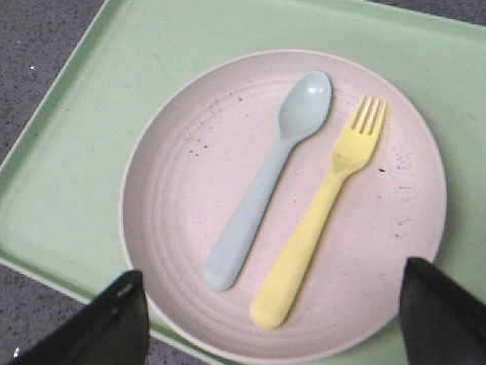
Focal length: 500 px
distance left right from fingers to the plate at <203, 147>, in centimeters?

left by 5.2cm

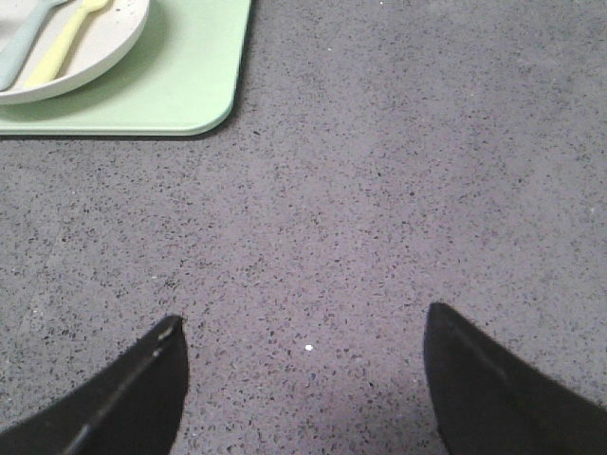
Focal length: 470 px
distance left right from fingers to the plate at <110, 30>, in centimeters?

left by 17.9cm

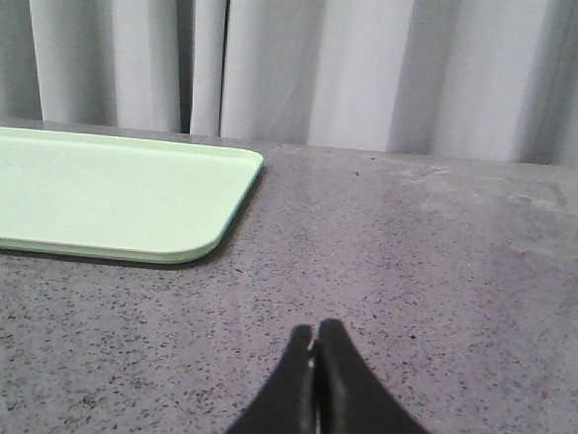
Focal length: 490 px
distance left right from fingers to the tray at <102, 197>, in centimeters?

left by 19.0cm

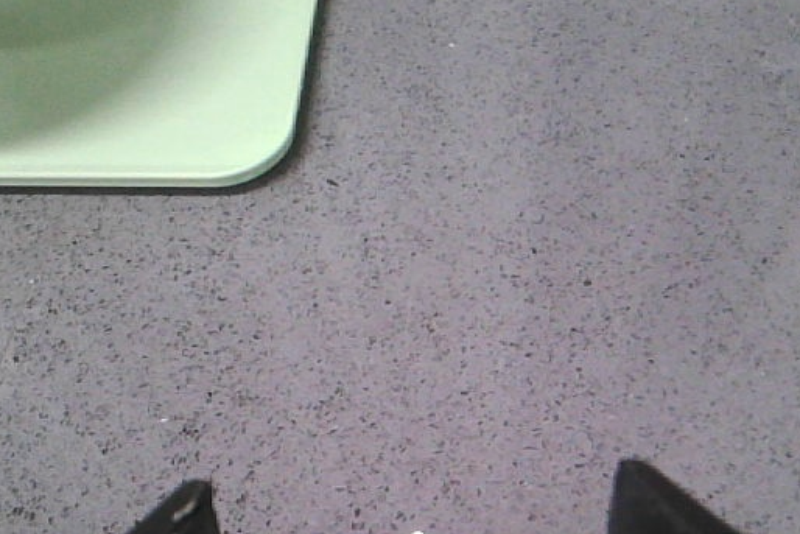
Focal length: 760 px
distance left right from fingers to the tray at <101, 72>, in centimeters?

left by 16.4cm

